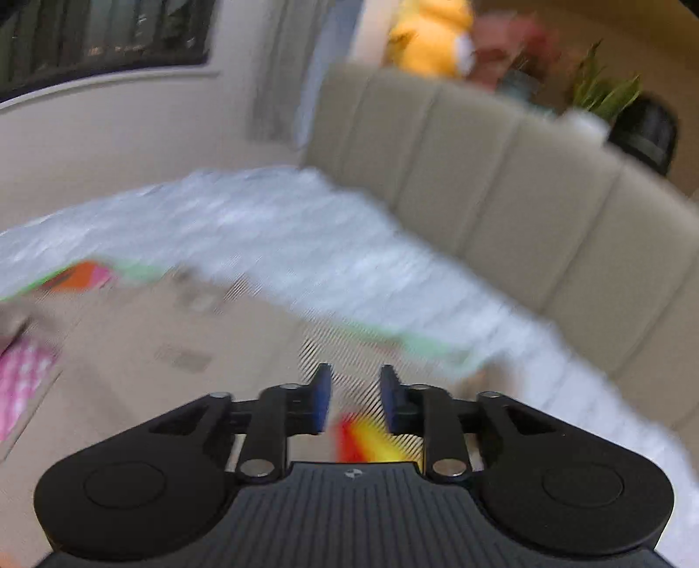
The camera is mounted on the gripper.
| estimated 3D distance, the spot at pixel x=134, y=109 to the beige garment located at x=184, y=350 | 55 inches. |
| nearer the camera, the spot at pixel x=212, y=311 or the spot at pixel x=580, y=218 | The spot at pixel x=212, y=311. |
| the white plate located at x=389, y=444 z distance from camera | White plate not found. |
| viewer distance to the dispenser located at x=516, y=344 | Not in view. |
